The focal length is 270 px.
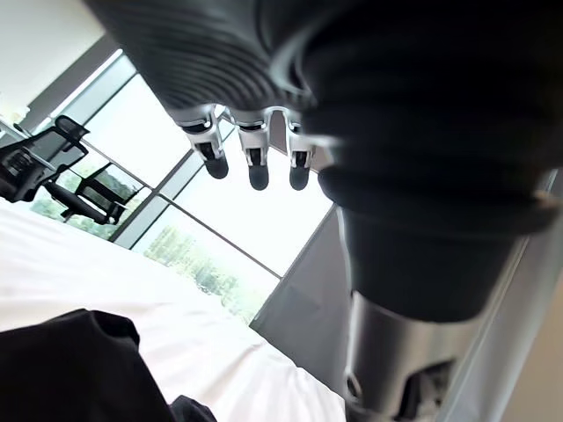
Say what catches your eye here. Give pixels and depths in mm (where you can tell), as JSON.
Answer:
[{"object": "window", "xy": [237, 228]}, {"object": "black fabric", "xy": [79, 369], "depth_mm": 70}]

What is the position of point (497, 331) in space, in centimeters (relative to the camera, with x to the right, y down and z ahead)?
(92.1, 48.9, 117.4)

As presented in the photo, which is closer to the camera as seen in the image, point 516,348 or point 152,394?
point 152,394

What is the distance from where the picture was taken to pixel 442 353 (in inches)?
2.42

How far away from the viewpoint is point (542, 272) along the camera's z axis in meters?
1.09

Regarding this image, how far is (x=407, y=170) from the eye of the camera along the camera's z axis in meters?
0.05

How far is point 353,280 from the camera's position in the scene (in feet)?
0.22

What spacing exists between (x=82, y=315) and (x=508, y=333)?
1531mm

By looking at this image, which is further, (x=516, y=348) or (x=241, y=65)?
(x=516, y=348)

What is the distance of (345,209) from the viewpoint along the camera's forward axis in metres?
0.06

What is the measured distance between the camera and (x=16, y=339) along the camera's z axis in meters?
0.07

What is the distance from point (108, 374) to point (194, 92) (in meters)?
0.09

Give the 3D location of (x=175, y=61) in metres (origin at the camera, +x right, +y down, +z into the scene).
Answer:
(-0.030, -0.043, 0.072)

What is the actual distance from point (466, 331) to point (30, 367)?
0.11m

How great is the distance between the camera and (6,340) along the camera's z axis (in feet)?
0.23

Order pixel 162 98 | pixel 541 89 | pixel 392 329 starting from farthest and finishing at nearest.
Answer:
1. pixel 162 98
2. pixel 392 329
3. pixel 541 89

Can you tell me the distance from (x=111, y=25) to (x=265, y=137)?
108 mm

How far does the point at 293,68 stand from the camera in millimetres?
59
